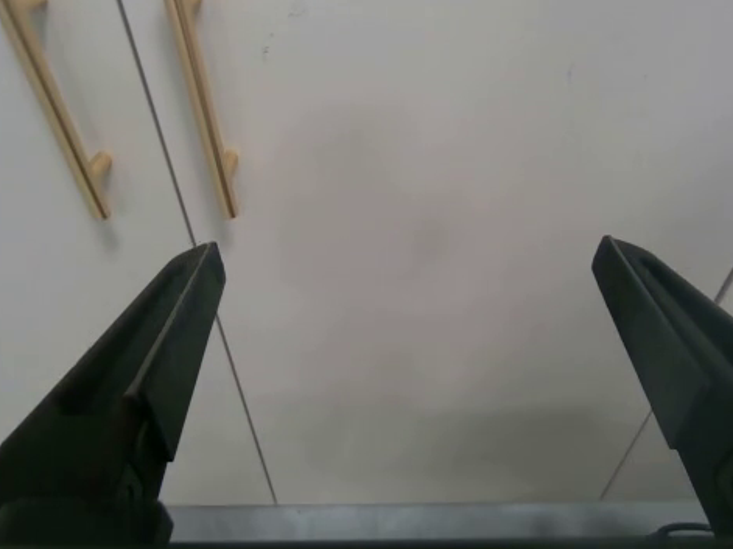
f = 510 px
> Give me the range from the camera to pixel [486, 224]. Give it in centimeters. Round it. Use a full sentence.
In camera coordinates, pixel [486, 224] has a depth of 33 cm.
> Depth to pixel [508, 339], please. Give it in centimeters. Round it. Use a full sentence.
The distance from the camera to pixel [508, 339] is 41 cm.
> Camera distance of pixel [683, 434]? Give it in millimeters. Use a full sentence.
Measured from the camera, pixel [683, 434] is 92 mm away.
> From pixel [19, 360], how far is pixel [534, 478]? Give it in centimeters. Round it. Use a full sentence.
In the real scene, pixel [19, 360] and pixel [534, 478] are separated by 53 cm, point to point.
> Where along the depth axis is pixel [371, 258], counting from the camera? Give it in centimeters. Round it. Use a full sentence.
Pixel [371, 258] is at a depth of 35 cm.
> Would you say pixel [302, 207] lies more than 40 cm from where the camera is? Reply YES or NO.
NO.
